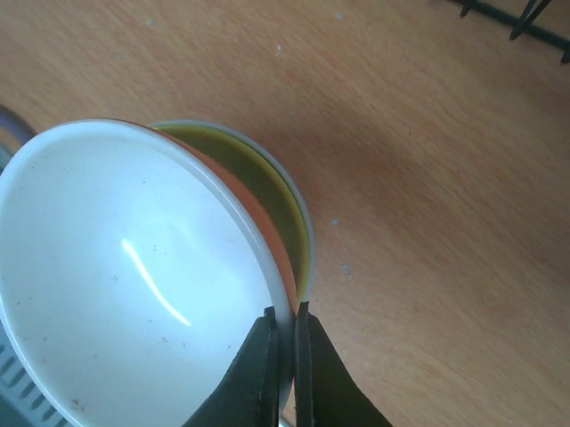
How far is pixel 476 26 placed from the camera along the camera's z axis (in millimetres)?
190

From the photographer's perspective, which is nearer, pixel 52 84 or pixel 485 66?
pixel 485 66

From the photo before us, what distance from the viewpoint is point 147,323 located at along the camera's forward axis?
149 millimetres

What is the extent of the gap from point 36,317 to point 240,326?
7.9cm

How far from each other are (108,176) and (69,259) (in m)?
0.042

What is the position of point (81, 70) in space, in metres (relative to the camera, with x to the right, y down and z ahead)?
(-0.129, -0.090, 0.223)

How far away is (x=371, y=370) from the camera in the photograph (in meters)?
0.212

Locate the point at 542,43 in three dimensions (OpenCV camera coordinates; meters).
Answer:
(0.139, -0.090, 0.186)

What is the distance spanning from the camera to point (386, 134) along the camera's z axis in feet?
0.658

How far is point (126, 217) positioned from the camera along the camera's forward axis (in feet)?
0.464

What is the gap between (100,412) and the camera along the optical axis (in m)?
0.132

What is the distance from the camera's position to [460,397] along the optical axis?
205 millimetres

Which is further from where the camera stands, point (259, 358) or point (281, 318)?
point (281, 318)

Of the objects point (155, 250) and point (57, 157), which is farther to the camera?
point (155, 250)

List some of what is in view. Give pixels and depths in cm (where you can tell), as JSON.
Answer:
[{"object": "yellow-green bowl", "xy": [266, 189]}, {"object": "orange bowl", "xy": [261, 224], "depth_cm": 9.2}, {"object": "white bowl", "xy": [134, 285], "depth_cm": 15.0}]

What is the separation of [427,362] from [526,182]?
118mm

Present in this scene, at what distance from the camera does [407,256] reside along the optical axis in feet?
0.669

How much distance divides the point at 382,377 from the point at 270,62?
20.1 centimetres
